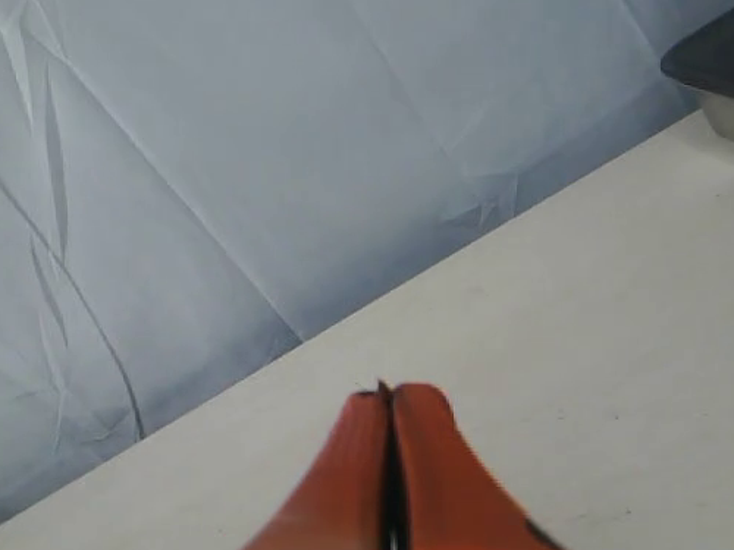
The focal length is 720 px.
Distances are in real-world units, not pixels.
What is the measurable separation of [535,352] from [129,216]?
417 mm

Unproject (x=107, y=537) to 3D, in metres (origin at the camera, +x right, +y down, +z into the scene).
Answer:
(-0.206, 0.209, 0.595)

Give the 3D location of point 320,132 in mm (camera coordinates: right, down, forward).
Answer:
(-43, -134, 676)

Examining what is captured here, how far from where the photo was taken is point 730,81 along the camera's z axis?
0.492 metres

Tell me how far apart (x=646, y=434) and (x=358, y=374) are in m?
0.259

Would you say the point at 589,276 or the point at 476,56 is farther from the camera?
the point at 476,56

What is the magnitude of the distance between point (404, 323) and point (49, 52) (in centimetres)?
37.7

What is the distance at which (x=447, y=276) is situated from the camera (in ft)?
2.122

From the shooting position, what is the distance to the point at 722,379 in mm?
377

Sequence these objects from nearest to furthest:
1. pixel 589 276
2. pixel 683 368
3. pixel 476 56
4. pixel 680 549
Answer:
pixel 680 549 → pixel 683 368 → pixel 589 276 → pixel 476 56

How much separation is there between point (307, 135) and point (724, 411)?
44.0 cm

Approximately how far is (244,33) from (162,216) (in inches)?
7.70

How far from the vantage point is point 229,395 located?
27.44 inches

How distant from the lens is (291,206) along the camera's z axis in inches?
28.09

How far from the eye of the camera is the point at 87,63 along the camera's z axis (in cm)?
62.3

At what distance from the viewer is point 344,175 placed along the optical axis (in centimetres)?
70.2

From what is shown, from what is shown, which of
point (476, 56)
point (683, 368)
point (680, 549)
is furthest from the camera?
point (476, 56)

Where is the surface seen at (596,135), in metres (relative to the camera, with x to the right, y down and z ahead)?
(0.225, -0.137, 0.700)

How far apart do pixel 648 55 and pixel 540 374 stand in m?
0.369

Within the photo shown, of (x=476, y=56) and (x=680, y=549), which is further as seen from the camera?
(x=476, y=56)

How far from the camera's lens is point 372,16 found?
627 mm

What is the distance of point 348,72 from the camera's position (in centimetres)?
65.0

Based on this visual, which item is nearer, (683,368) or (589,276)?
(683,368)
